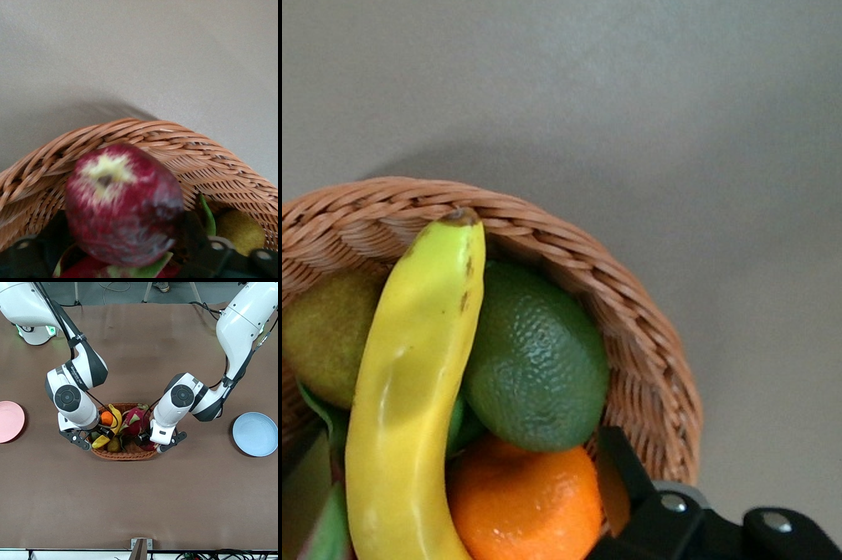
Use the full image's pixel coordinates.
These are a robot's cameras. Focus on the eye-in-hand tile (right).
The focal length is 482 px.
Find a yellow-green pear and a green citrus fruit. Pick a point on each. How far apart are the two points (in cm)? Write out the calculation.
Yellow-green pear: pixel (332, 336), depth ~ 19.8 cm
Green citrus fruit: pixel (534, 355), depth ~ 18.8 cm
Gap across the image ~ 8.3 cm
Depth gap = 19.8 - 18.8 = 1.0 cm
Total distance = sqrt(gap across the image**2 + depth gap**2) = sqrt(8.3**2 + 1.0**2) = 8.4 cm
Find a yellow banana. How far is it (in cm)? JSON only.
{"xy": [410, 399], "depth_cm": 17.0}
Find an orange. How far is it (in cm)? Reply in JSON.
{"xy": [529, 503], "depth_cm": 20.4}
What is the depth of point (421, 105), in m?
0.237
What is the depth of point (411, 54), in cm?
23.2
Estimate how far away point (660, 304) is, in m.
0.258
